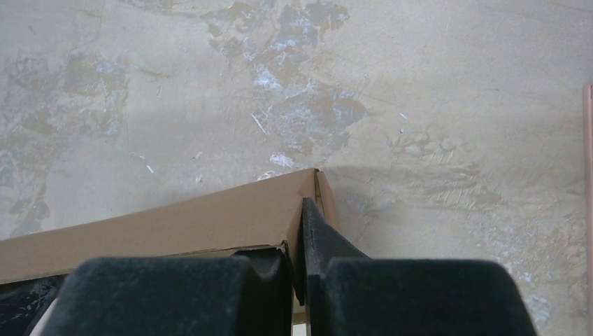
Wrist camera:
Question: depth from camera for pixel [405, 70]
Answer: Roughly 249 mm

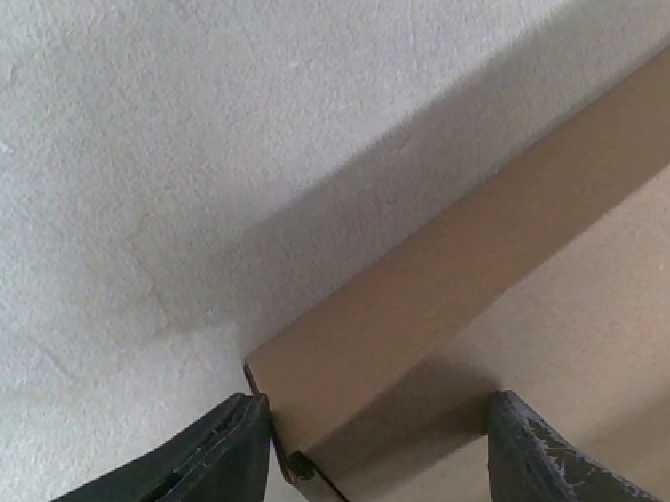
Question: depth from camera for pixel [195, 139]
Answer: Roughly 159 mm

